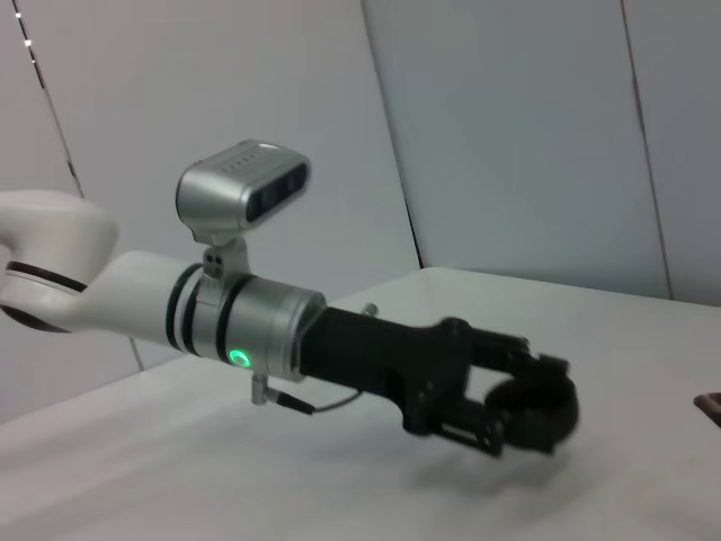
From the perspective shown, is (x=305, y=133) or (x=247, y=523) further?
(x=305, y=133)

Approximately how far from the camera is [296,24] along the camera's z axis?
2.845 feet

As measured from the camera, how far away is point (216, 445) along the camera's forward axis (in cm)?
54.9

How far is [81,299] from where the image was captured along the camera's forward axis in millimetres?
431

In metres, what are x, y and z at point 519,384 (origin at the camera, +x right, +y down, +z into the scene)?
(0.084, 0.062, 0.378)

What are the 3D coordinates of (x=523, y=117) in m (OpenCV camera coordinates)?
(0.165, -0.164, 0.727)

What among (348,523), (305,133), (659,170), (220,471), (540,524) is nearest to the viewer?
(540,524)

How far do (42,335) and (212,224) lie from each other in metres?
0.497

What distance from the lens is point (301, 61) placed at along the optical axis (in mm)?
873

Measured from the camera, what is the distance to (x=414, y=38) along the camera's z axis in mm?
835

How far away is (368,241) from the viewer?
94.1 cm

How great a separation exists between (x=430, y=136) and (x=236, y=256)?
520 mm

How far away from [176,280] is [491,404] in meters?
0.199

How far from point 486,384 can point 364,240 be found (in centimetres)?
42.8

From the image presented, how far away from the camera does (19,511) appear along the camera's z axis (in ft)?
1.709

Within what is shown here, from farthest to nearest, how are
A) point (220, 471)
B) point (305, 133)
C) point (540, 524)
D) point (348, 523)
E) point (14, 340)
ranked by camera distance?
point (305, 133) → point (14, 340) → point (220, 471) → point (348, 523) → point (540, 524)

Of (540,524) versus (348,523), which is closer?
(540,524)

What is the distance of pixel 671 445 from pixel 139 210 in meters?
0.629

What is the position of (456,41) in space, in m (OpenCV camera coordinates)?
(0.100, -0.261, 0.775)

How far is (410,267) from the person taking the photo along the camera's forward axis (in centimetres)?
97.3

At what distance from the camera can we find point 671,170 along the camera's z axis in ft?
1.959

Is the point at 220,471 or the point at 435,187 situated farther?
the point at 435,187

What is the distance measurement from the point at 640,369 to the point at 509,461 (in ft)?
0.478
